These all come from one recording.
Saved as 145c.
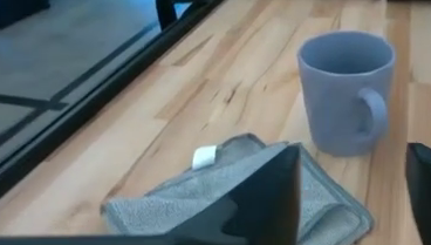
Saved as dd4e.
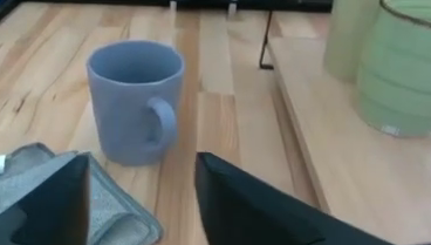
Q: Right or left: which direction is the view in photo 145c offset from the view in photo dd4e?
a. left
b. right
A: a
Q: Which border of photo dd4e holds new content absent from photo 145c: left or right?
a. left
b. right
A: b
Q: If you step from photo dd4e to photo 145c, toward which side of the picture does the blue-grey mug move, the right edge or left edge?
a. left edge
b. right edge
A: b
